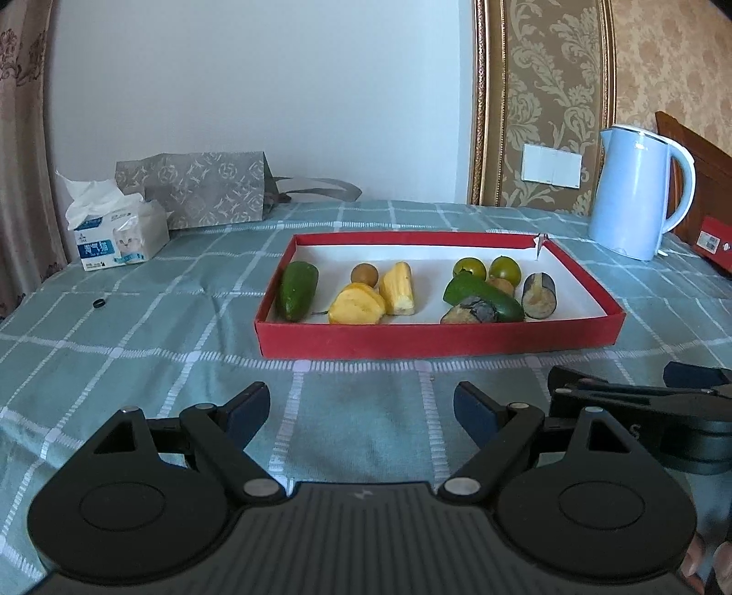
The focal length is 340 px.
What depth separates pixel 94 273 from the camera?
15.69 inches

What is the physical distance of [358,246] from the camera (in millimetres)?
402

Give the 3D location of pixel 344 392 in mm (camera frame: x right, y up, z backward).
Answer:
(-12, -59, -227)

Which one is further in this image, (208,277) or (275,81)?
(275,81)

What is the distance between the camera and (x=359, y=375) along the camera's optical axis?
0.24 meters

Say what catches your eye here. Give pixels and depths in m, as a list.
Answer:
- shallow red cardboard tray (439, 339): 0.240 m

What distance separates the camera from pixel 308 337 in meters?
0.24

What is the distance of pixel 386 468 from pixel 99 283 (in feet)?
1.43

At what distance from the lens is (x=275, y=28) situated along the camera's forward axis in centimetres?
60.4

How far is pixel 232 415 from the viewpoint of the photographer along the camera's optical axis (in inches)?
4.08

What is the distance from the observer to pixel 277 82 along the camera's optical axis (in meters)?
0.68

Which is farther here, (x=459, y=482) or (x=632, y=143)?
(x=632, y=143)

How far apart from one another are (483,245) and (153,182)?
52.8 centimetres

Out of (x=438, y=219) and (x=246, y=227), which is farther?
(x=438, y=219)

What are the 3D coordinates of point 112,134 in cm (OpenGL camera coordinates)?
(-71.6, 48.8, -69.1)

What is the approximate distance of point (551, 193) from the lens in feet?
2.39

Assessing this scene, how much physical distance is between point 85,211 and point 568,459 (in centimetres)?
58.0

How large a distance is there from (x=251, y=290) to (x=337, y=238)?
119mm
